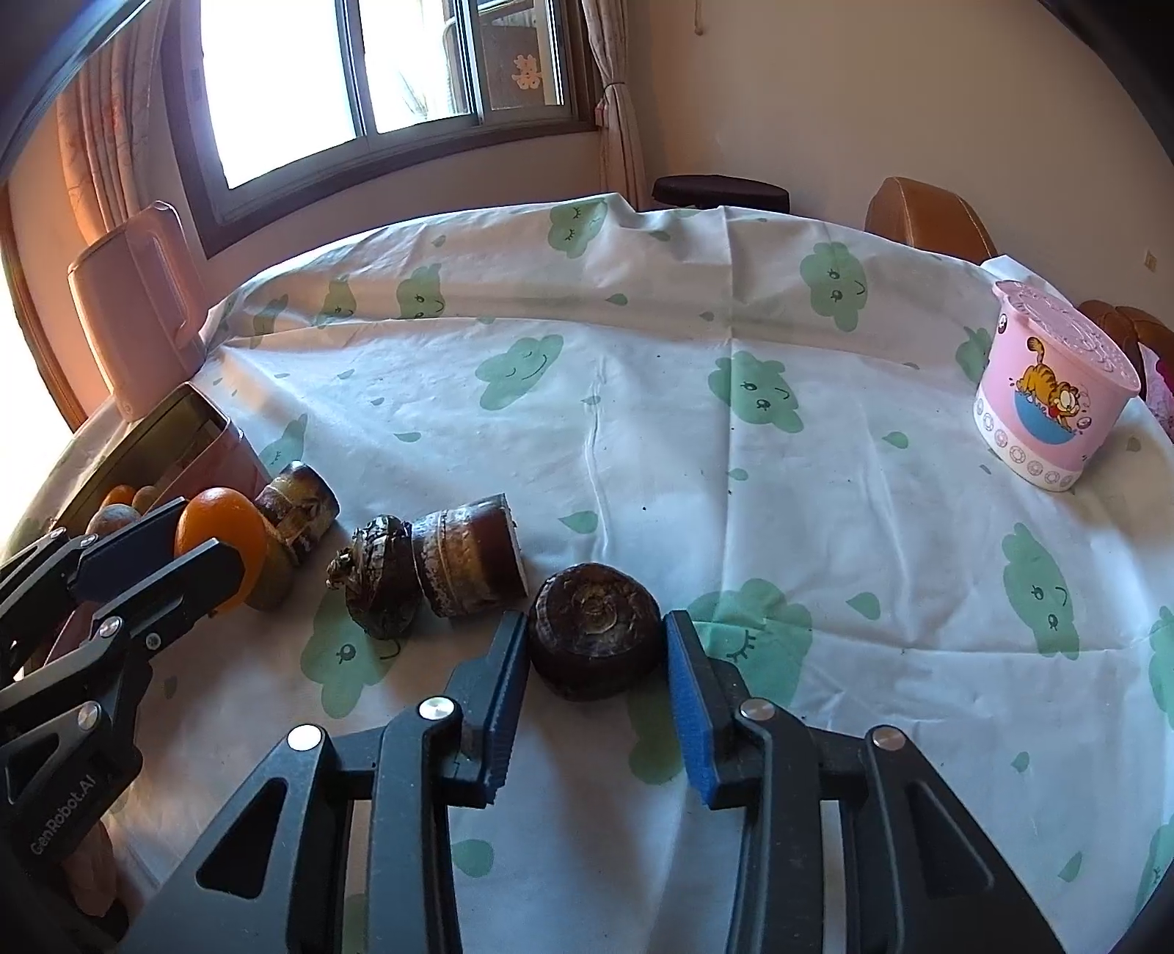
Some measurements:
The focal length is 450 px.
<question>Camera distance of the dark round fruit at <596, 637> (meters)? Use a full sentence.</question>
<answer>The dark round fruit at <596, 637> sits 0.108 m from the camera.</answer>
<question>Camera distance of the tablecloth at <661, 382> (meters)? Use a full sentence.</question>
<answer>The tablecloth at <661, 382> sits 0.210 m from the camera.</answer>
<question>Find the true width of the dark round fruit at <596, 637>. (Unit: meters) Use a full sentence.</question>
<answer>In reality, the dark round fruit at <596, 637> is 0.034 m wide.</answer>
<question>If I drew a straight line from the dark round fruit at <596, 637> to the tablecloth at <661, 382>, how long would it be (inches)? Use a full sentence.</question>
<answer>The vector from the dark round fruit at <596, 637> to the tablecloth at <661, 382> has a length of 5.5 in.</answer>
